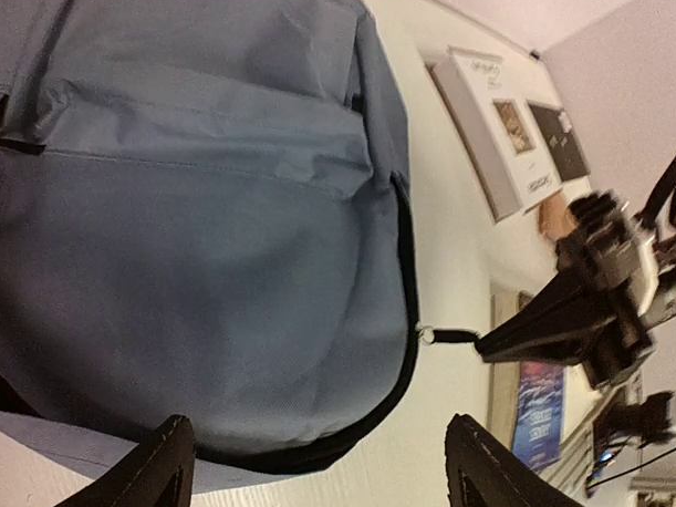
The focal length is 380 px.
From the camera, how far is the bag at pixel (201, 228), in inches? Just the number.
8.0
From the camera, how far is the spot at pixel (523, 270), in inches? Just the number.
17.6
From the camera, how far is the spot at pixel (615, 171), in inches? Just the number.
25.4
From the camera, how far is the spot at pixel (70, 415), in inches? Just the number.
5.5
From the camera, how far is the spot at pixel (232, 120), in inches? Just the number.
8.1
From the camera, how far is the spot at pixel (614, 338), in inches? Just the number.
7.8
